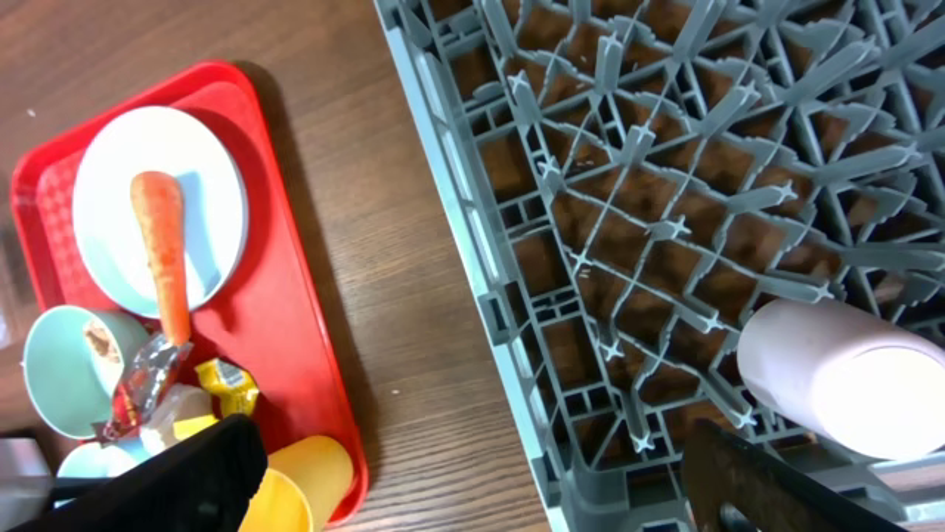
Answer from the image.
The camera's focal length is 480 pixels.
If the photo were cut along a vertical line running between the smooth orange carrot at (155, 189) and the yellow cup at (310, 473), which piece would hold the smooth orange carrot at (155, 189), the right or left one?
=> Left.
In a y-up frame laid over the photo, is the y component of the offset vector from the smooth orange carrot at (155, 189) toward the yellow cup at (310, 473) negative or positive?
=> Negative.
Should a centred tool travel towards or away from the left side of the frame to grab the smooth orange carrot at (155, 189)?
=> Towards.
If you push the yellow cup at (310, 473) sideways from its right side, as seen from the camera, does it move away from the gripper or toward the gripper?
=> Away from the gripper.
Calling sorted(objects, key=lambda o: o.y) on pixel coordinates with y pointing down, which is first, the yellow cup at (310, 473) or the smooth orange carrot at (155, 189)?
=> The smooth orange carrot.
